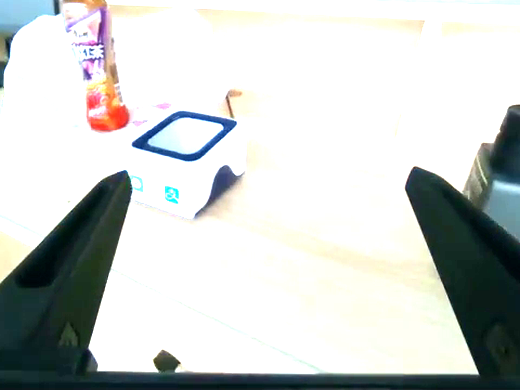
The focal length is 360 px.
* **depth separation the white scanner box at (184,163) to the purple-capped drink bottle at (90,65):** 6.4 inches
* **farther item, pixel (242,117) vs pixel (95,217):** pixel (242,117)
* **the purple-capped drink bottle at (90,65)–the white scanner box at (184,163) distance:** 11.2 inches
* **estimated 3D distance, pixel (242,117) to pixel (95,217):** 21.0 inches
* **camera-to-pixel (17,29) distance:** 29.8 inches
